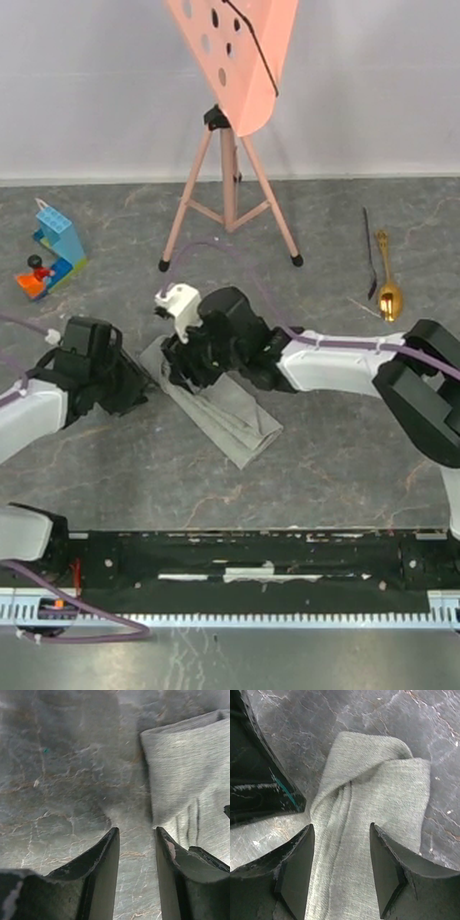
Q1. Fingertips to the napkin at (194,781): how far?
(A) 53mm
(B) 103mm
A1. A

